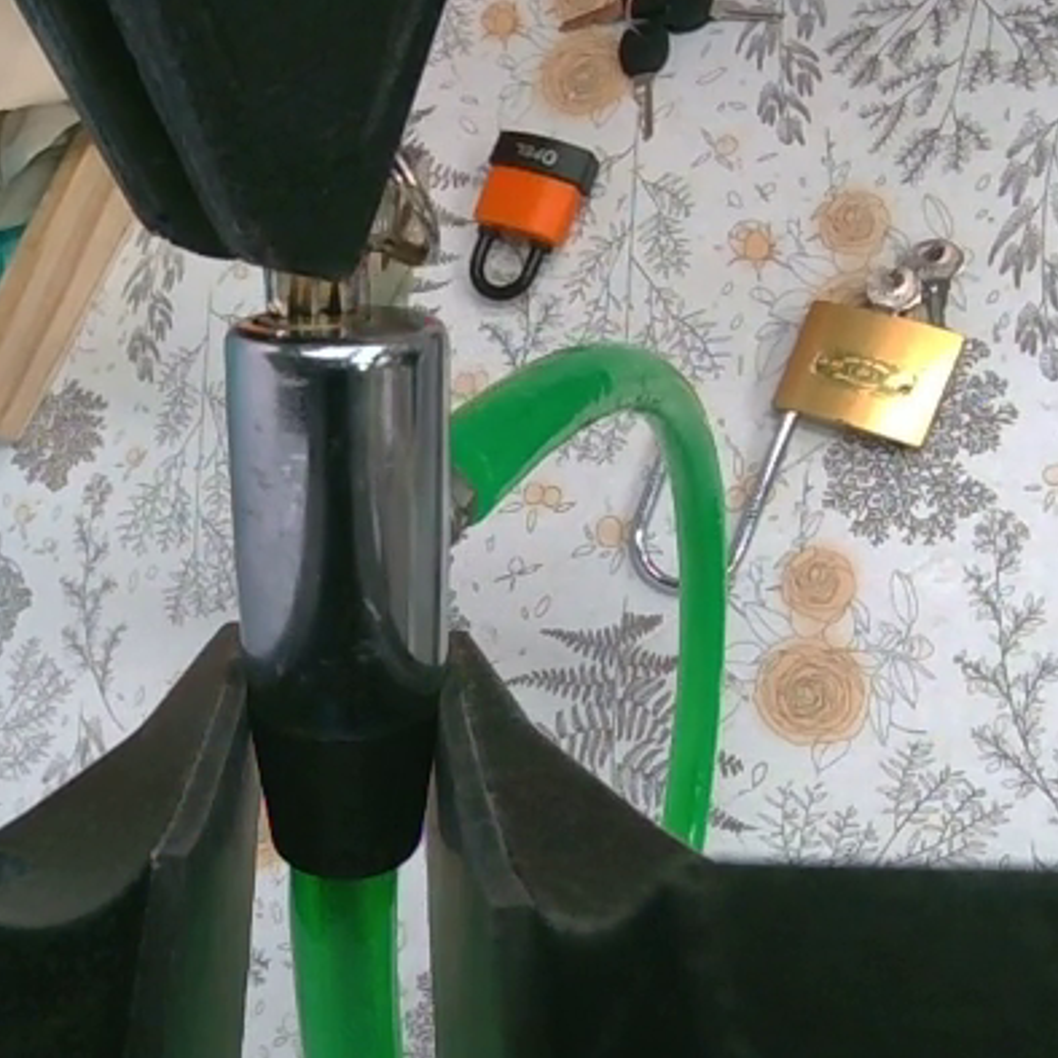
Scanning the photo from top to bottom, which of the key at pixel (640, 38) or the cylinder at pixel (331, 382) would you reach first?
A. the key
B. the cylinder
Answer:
A
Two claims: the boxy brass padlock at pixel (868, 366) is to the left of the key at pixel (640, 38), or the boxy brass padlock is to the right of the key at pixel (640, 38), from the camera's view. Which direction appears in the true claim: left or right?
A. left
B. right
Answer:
B
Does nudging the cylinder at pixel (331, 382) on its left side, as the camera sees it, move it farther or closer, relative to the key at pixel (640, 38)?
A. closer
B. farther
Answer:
A
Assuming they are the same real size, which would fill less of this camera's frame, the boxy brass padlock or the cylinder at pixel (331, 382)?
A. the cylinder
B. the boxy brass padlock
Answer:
B
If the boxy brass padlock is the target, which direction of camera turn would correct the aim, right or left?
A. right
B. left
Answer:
A
